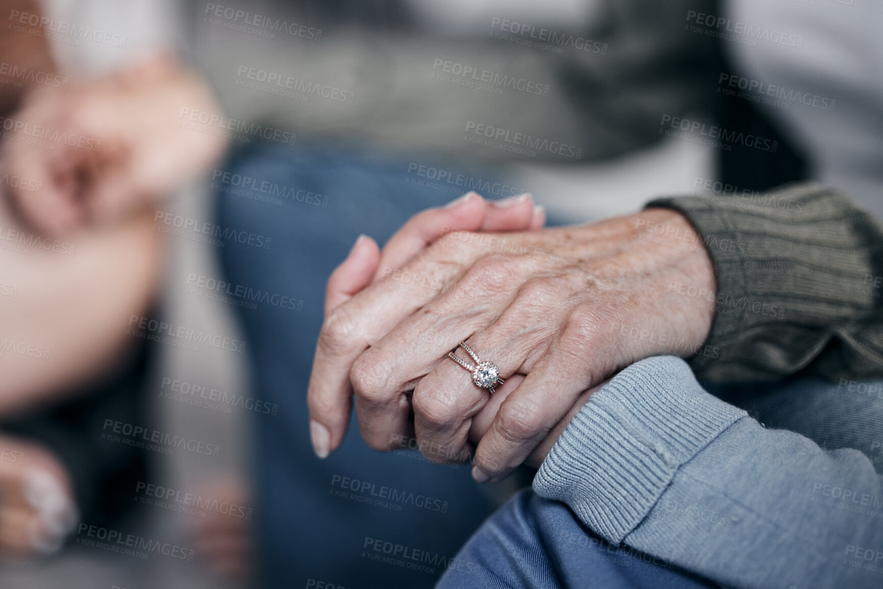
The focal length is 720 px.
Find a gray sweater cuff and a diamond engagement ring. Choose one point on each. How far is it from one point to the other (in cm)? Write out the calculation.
Gray sweater cuff: pixel (632, 444), depth ~ 23.7 cm
Diamond engagement ring: pixel (479, 369), depth ~ 25.7 cm
Gap across the image ~ 5.4 cm
Depth gap = 25.7 - 23.7 = 2.0 cm
Total distance = sqrt(gap across the image**2 + depth gap**2) = sqrt(5.4**2 + 2.0**2) = 5.8 cm
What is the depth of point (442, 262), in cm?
28.6
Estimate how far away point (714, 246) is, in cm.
28.4
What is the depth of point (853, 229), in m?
0.310
